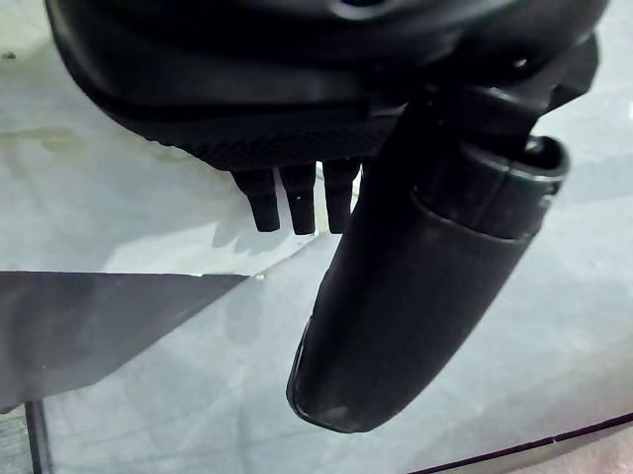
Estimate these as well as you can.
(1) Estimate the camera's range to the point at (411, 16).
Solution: Around 40 mm.
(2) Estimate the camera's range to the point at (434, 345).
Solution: Around 63 mm.
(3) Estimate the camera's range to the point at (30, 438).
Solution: Around 614 mm.
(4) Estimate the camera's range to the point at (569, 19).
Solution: Around 37 mm.
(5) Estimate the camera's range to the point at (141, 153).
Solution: Around 118 mm.
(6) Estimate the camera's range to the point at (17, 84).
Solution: Around 83 mm.
